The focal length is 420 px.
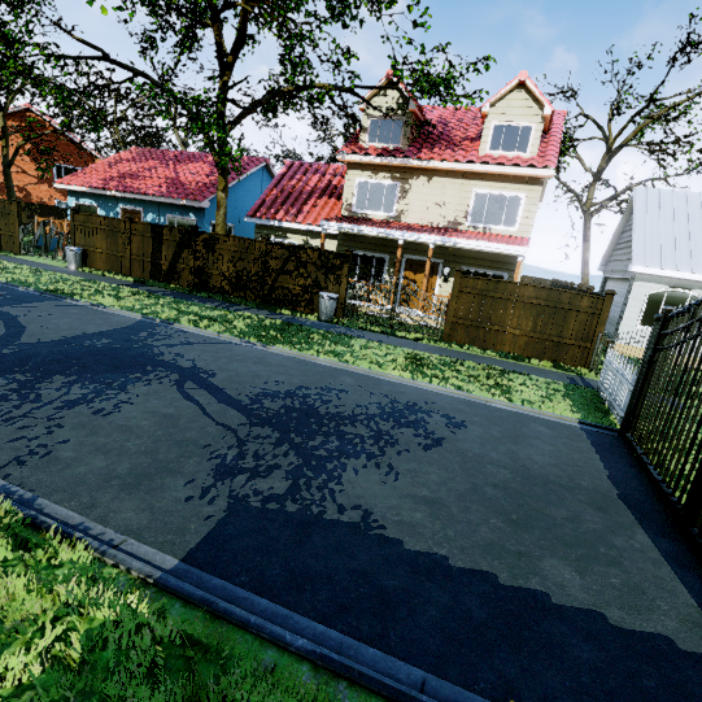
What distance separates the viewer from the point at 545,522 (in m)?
4.88

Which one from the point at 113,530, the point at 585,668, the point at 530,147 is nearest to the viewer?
the point at 585,668

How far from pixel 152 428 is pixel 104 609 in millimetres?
3184

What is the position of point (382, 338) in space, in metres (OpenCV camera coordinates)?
(1.04, -0.42, 13.53)

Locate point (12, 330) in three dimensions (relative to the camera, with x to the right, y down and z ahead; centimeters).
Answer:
(-748, -45, 939)

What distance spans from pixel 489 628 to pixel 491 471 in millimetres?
2779

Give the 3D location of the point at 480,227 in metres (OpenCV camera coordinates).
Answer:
(5.22, -4.93, 16.59)

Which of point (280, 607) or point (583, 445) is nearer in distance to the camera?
point (280, 607)

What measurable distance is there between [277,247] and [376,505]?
12.6 m

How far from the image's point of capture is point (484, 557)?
4157 mm

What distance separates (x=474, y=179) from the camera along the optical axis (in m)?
16.4

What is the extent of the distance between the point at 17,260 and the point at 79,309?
1050 cm

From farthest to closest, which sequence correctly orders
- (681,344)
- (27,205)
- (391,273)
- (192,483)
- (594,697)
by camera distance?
(27,205)
(391,273)
(681,344)
(192,483)
(594,697)

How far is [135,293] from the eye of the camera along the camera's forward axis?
49.7ft

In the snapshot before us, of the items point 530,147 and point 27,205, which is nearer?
point 530,147

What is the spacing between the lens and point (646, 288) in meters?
15.2

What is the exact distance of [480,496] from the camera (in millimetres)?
5248

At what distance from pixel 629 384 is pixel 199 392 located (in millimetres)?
8374

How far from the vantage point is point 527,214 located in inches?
626

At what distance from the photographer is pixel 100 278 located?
17.5 metres

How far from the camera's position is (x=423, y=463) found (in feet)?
19.3

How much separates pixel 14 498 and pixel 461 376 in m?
8.86

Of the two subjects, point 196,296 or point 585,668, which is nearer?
point 585,668
